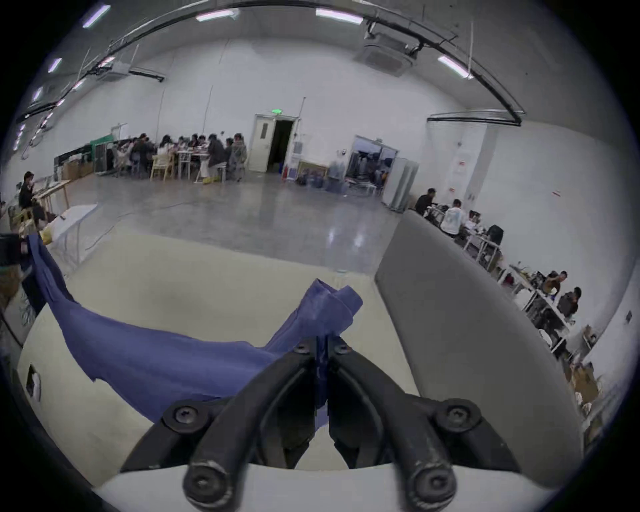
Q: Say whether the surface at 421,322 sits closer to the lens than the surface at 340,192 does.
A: Yes
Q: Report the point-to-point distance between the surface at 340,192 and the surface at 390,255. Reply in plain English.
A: That's roughly 519 cm.
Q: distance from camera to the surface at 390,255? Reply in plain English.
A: About 106 cm from the camera.
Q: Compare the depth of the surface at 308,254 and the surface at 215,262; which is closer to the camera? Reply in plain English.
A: The closer one is the surface at 215,262.
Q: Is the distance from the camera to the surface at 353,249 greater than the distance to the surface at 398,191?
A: No
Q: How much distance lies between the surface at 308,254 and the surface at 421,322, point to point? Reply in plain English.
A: It's about 173 cm.
